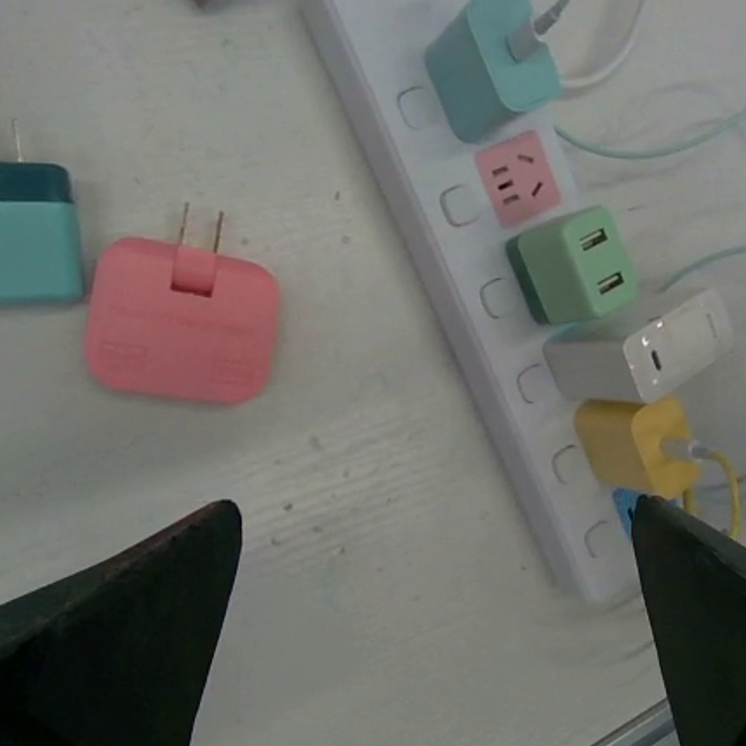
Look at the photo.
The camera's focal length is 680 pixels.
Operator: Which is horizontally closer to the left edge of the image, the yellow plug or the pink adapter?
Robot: the pink adapter
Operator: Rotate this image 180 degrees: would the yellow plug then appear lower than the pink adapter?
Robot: no
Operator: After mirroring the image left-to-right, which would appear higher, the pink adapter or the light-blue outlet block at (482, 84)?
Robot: the light-blue outlet block
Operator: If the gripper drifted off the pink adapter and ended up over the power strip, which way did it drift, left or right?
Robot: right
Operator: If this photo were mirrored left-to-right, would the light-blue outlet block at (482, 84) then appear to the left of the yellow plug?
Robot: no
